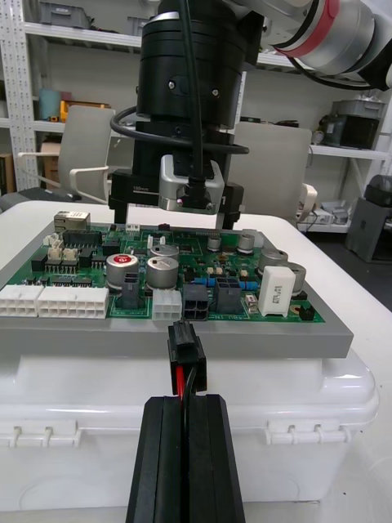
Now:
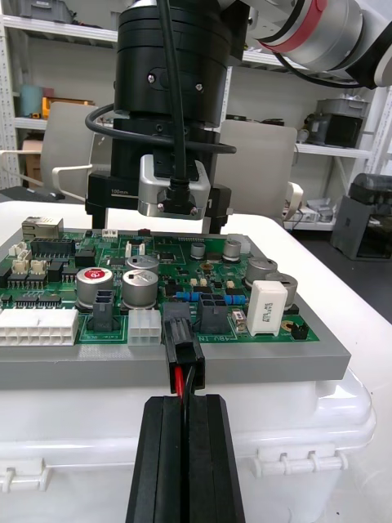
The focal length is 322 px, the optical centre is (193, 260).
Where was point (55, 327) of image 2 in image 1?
[90, 302]
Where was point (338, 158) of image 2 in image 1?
[354, 159]
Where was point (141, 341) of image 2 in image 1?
[164, 316]
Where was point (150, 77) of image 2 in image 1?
[171, 83]
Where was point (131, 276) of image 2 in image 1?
[154, 261]
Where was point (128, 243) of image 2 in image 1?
[150, 236]
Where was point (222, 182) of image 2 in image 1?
[235, 181]
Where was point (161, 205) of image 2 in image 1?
[180, 200]
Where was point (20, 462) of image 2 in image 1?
[56, 423]
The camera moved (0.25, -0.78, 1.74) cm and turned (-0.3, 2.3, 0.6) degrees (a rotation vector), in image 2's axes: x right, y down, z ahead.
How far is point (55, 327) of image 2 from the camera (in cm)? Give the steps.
Same point in image 1: (90, 302)
Lens distortion: small
Without the rotation = (90, 302) rotated by (0.3, -2.3, -0.6) degrees = (76, 302)
Parallax in y = 302 − 327 = -25 px
Pixels from centre = 302 − 260 = 42 px
Depth = (focal length × move down − pixels from centre × move ahead) ÷ parallax = (322 × (-0.78) − 42 × 1.74) ÷ (-25) = (-251.16 − 73.08) ÷ (-25) = -324.24 ÷ (-25) = 13.0 cm
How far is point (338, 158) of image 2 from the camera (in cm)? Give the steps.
Same point in image 1: (354, 159)
Lens distortion: small
Without the rotation = (354, 159) rotated by (0.3, -2.3, -0.6) degrees = (337, 157)
Parallax in x = 337 − 338 = -1 px, too small to triangulate
Depth by eye ≈ 296.8 cm
